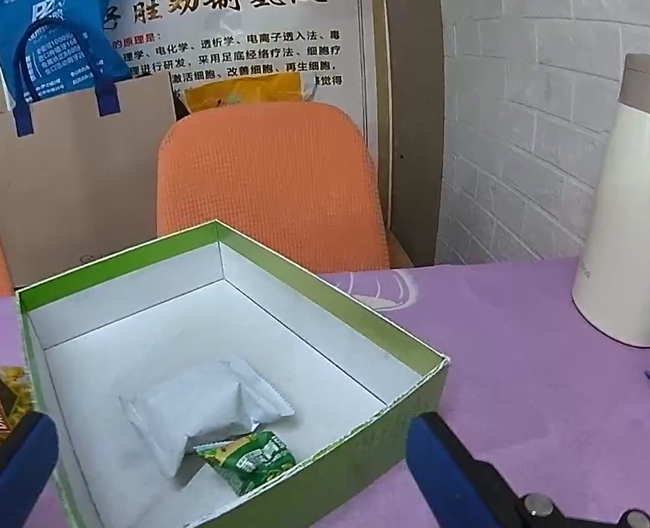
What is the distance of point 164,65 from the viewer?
815mm

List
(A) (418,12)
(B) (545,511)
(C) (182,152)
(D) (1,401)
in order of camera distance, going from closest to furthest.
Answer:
(B) (545,511), (D) (1,401), (C) (182,152), (A) (418,12)

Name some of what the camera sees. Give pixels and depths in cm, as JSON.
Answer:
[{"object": "white snack pouch", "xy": [202, 407], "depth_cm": 23.1}, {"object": "green box", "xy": [414, 397], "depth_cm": 20.6}, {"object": "small green pea packet", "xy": [248, 459], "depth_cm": 20.2}]

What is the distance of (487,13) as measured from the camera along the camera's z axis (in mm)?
641

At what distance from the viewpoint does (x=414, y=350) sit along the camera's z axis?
9.52 inches

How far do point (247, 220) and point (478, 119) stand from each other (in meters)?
0.503

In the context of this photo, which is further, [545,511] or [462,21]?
[462,21]

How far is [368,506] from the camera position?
0.687ft

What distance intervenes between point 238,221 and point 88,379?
1.209ft

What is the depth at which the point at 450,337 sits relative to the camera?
13.57 inches

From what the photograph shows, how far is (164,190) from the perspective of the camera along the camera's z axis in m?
0.609

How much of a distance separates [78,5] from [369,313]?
30.90 inches

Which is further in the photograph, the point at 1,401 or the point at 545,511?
the point at 1,401

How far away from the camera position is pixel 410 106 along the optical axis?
35.96 inches

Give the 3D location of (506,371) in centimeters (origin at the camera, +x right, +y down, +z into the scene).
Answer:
(14.5, 7.9, 30.6)

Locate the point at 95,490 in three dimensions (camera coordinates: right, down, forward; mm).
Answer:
(-134, 139, 205)

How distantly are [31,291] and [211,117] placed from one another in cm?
41.1

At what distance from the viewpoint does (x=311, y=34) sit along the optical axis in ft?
2.680
